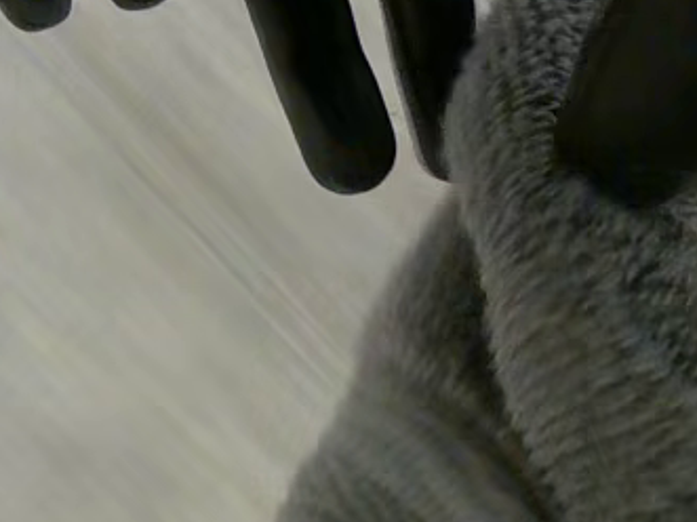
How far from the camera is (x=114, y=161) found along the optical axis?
23.61 inches

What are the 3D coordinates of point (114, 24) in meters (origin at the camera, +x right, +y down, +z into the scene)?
(-0.172, -0.176, 0.616)

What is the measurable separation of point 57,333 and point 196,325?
9.3cm

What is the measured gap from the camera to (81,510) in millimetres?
556

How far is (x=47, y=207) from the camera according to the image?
1.905ft

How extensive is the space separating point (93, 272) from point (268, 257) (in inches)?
4.89

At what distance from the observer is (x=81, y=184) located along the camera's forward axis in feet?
1.94

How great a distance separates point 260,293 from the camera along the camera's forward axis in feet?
2.02

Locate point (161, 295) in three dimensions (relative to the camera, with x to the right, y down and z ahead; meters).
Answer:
(-0.132, 0.024, 0.595)

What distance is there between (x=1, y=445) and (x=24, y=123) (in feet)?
0.72

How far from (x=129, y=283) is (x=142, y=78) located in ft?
0.50

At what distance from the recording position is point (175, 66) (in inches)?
24.57

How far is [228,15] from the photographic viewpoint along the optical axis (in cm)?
64.3

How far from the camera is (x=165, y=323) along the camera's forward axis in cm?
59.2

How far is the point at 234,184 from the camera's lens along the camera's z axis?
0.62 metres

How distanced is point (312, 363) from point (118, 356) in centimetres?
13.8

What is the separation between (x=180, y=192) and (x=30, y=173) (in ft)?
0.34

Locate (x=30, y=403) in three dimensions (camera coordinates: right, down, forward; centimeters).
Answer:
(-21.0, 9.4, 55.8)
